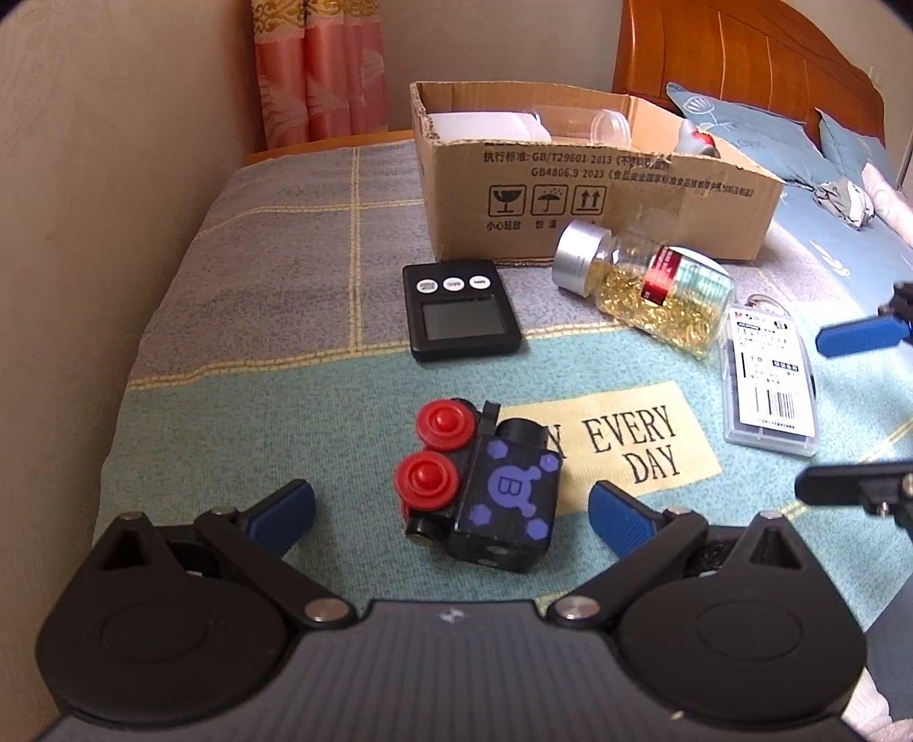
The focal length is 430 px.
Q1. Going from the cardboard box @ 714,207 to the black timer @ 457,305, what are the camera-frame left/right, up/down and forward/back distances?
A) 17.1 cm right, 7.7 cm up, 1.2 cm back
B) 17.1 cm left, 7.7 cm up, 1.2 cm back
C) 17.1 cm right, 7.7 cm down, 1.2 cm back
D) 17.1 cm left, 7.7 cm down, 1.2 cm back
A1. D

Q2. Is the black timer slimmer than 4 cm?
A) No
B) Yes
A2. A

